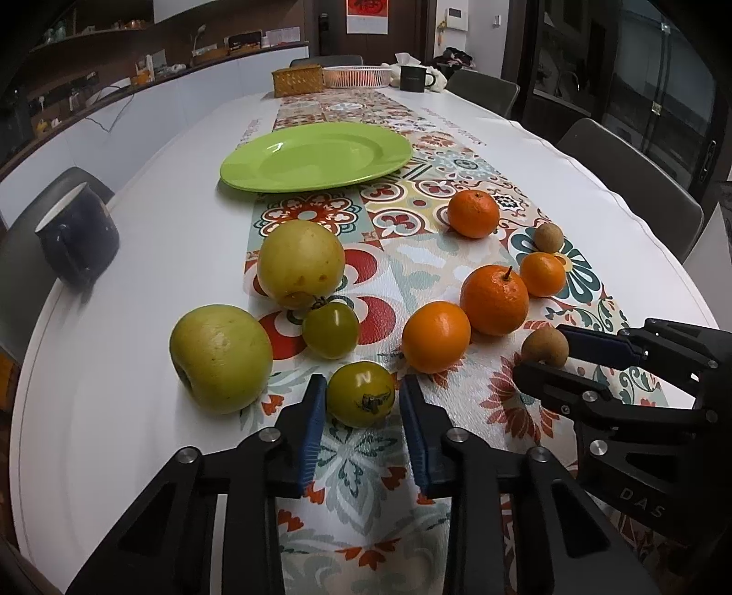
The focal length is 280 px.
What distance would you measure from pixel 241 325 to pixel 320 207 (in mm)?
155

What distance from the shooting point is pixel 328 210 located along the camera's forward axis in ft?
0.743

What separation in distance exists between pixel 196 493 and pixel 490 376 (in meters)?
0.140

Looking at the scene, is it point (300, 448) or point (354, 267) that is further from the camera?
point (354, 267)

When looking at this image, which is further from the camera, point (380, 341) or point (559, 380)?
point (380, 341)

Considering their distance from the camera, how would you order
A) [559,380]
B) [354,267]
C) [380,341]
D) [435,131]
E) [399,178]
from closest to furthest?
[559,380] < [380,341] < [354,267] < [399,178] < [435,131]

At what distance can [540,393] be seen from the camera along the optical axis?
11.0 cm

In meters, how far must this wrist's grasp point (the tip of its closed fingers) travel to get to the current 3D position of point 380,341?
0.028

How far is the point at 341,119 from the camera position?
1.386 ft

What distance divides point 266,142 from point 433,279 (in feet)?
0.977

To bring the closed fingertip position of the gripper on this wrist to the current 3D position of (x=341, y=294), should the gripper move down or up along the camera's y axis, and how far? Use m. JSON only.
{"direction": "up", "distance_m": 0.045}

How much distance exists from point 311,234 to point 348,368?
0.226 ft

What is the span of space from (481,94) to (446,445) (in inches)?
39.15

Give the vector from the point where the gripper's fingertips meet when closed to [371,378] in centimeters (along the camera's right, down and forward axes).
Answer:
(0.4, -0.8, -2.1)

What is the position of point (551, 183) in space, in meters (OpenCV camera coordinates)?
(0.263, -0.178, 0.297)

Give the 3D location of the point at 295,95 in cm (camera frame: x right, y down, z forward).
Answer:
(-20.9, -66.9, 66.6)

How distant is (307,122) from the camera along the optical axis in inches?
16.39

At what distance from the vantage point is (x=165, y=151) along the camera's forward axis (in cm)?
42.0

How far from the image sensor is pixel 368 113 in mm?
454

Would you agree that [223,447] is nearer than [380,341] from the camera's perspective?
Yes

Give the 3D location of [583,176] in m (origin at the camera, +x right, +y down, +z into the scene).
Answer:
(0.403, -0.246, 0.350)

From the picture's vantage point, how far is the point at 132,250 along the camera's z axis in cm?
20.8

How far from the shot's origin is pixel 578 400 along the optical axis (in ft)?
0.279

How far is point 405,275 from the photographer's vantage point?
7.07 inches

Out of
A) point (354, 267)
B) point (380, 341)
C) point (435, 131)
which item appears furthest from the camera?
point (435, 131)

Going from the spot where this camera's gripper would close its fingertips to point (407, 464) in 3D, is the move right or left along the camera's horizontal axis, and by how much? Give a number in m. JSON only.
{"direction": "right", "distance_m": 0.020}

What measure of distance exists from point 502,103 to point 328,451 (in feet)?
3.009
